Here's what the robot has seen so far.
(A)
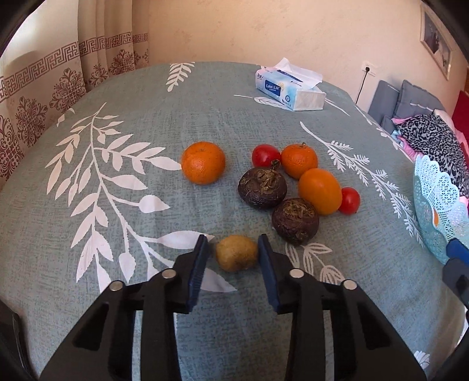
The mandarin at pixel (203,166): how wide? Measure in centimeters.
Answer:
~3.8 cm.
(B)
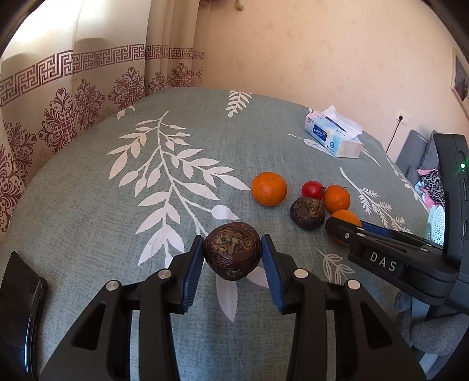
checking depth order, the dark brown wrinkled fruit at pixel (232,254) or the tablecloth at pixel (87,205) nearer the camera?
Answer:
The dark brown wrinkled fruit.
